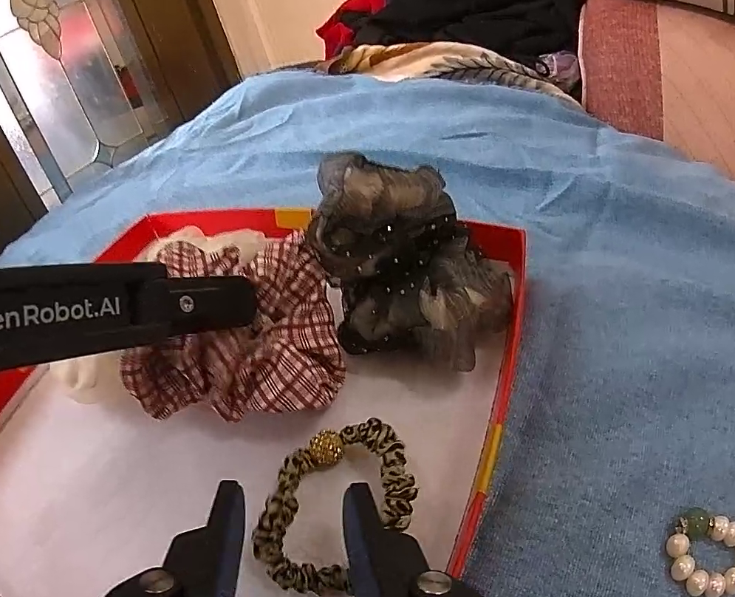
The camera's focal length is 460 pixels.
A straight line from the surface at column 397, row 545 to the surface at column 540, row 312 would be one hundred fifty-seven millimetres long.
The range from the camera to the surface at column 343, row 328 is one hundred ninety-five millimetres.
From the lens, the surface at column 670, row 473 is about one hundred forty-one millimetres away.
